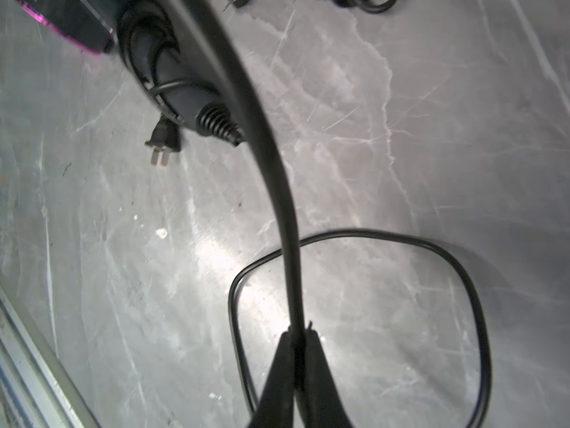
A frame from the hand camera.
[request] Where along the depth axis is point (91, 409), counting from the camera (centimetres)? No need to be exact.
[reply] It's about 26cm away.
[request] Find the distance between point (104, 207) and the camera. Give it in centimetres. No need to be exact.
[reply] The camera is 27cm from point (104, 207).
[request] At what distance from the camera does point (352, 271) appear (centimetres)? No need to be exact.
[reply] About 19cm from the camera.
